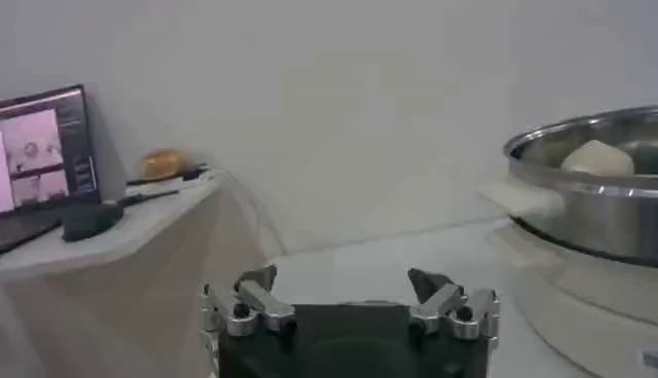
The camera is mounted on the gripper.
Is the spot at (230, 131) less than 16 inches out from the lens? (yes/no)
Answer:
No
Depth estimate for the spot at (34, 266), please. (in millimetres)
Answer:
Roughly 440 millimetres
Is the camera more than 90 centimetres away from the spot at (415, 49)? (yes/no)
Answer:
No
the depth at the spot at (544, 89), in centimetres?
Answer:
Roughly 64.2 centimetres
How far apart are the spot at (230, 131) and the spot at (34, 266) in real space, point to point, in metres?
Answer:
Roughly 0.412 metres
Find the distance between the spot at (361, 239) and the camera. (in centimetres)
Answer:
Roughly 75.3 centimetres
